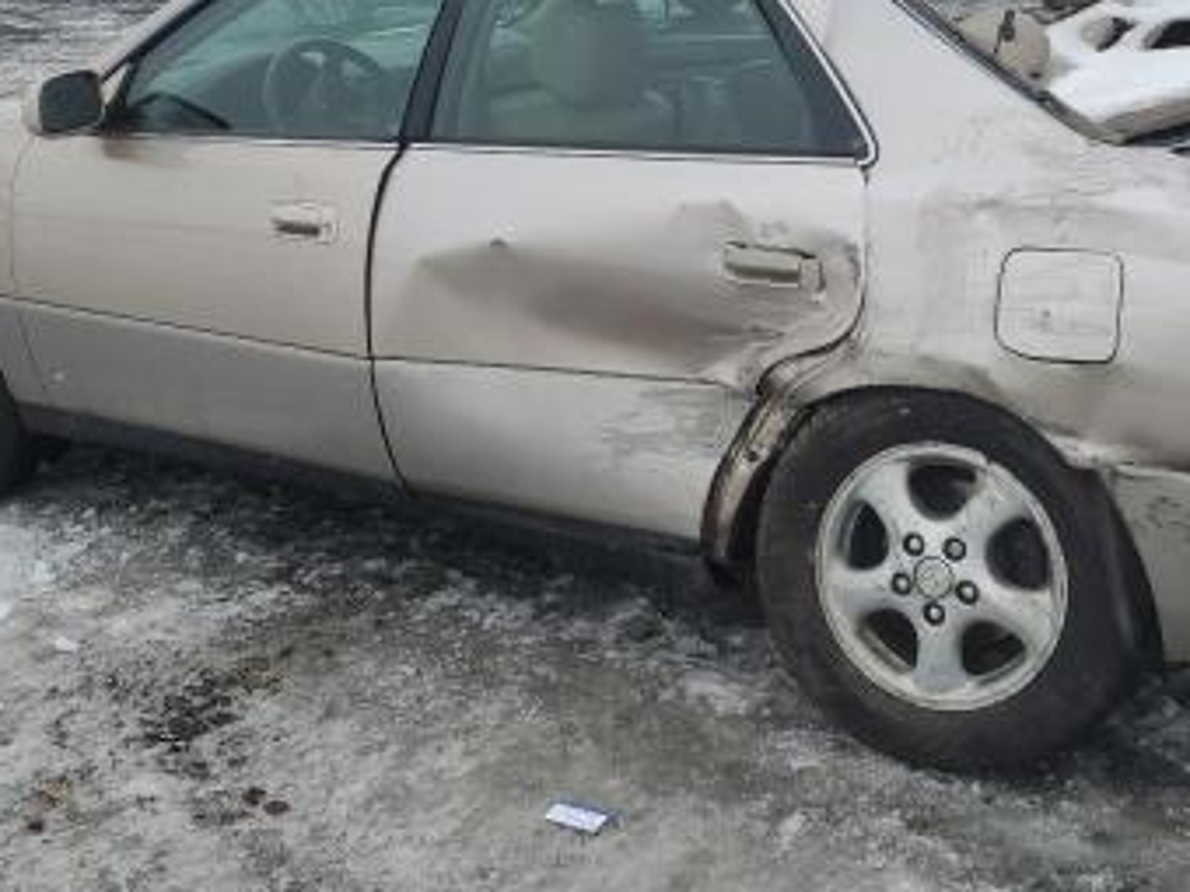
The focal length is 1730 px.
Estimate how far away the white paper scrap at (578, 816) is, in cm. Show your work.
Opposite edges: (547, 807), (609, 827)
Real size ≈ 10.9 cm
Apparent size = sqrt((609 - 547)^2 + (827 - 807)^2) = 65 px
Distance = focal length * real size / apparent size = 1730 * 10.9 / 65 = 290.1 cm
